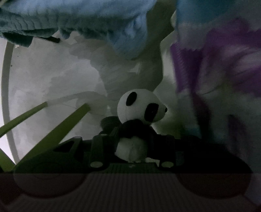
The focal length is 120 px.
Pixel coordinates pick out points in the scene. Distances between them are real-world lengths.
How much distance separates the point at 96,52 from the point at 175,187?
1.593 ft

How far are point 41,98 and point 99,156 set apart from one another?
0.609 metres

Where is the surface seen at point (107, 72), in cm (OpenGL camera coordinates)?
(-9.8, 11.1, -46.3)

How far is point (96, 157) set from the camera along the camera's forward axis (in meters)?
0.065

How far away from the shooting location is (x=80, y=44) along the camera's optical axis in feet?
1.382

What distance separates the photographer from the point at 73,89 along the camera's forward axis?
47.9cm

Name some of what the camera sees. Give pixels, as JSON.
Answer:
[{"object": "small plush panda", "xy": [140, 110]}]

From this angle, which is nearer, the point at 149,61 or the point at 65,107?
the point at 149,61

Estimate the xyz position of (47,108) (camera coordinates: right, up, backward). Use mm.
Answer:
(-432, -38, -501)

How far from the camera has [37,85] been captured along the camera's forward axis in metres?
0.465

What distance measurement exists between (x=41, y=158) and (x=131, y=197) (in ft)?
0.178

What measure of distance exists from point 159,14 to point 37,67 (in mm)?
593

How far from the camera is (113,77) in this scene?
46.8 cm

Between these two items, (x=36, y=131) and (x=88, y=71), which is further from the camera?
(x=36, y=131)

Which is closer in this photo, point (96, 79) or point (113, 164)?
point (113, 164)

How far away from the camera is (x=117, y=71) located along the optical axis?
1.516 feet

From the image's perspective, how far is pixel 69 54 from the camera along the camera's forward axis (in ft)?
1.417

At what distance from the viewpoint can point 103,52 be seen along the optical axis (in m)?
0.437
